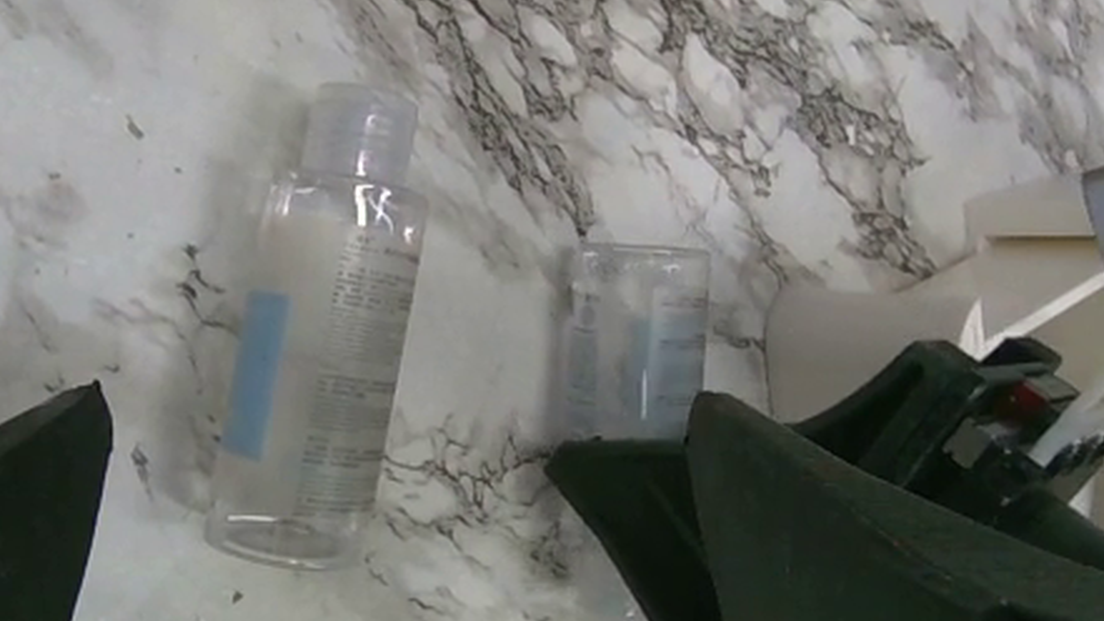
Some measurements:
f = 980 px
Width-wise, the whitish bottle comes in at 39 mm.
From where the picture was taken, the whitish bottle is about 236 mm away.
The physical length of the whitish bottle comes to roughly 116 mm.
